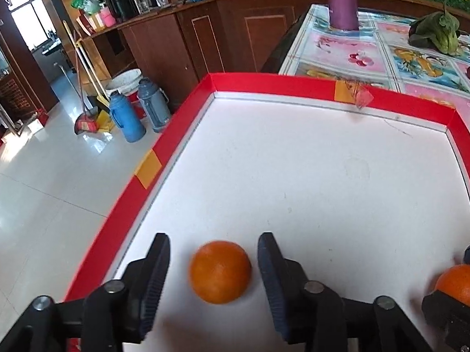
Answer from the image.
<question>Looking at this photo's reflection in a mirror, which side of the picture is the purple flask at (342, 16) on, left or right?</question>
<answer>left</answer>
<question>If the purple flask were pushed sideways until it fit snugly against the small orange at (220, 266), which way would it travel in the photo, right or left?</question>
<answer>left</answer>
<question>Suppose a haze effect is added that grows stronger toward the top of the picture; which of the purple flask or the small orange at (220, 266) looks hazier?</question>
<answer>the purple flask</answer>
<question>If this picture were rotated 90 degrees clockwise, which of the purple flask or the small orange at (220, 266) would be further left?</question>
<answer>the small orange</answer>
<question>In 'the small orange at (220, 266) is ___ the camera than the purple flask', which phrase, closer to or farther from, would make the sentence right?</question>
<answer>closer to</answer>
<question>Is the claim 'the small orange at (220, 266) is nearer the camera than the purple flask' true?</question>
<answer>yes</answer>
